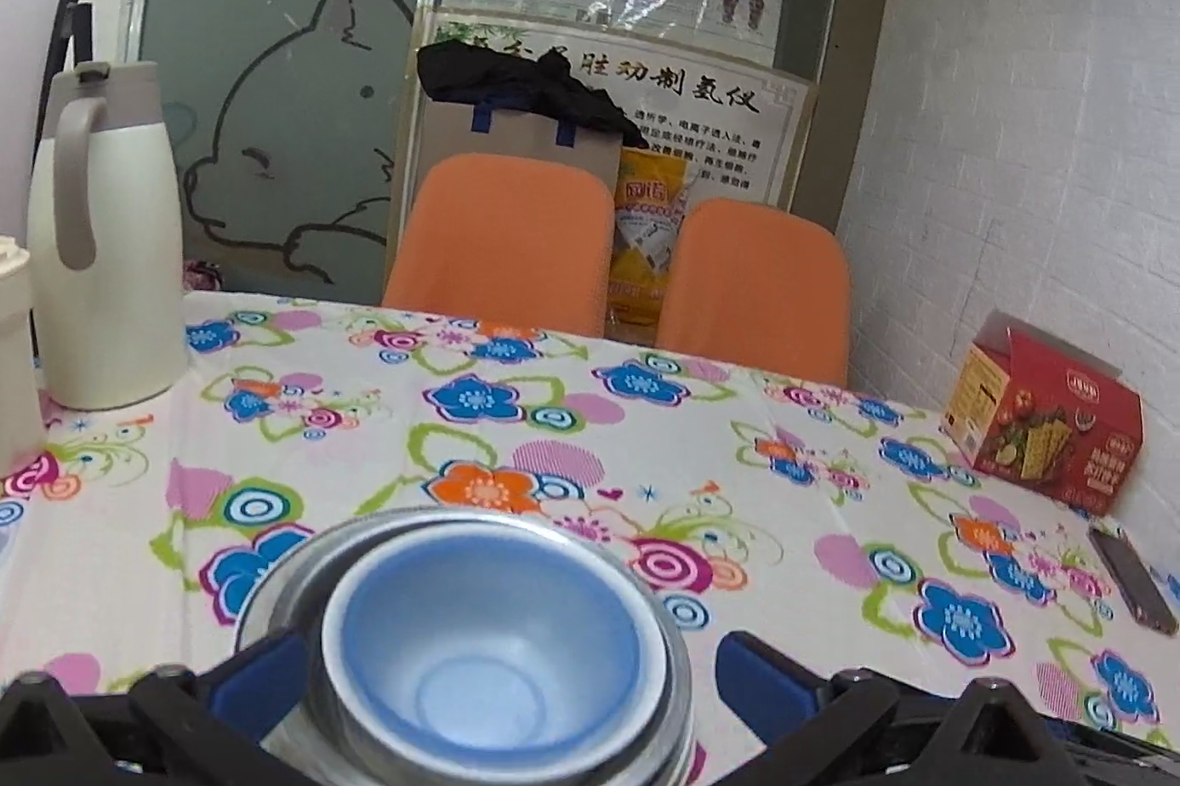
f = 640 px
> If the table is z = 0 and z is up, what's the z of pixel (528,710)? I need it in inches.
0.8 in
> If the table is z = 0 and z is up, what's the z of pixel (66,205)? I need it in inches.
6.4 in
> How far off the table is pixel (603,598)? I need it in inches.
2.4 in
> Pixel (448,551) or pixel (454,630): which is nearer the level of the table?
pixel (454,630)
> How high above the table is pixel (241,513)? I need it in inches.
0.0 in
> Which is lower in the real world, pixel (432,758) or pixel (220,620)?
pixel (220,620)
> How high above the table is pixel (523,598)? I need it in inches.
1.8 in
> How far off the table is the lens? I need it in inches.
8.6 in
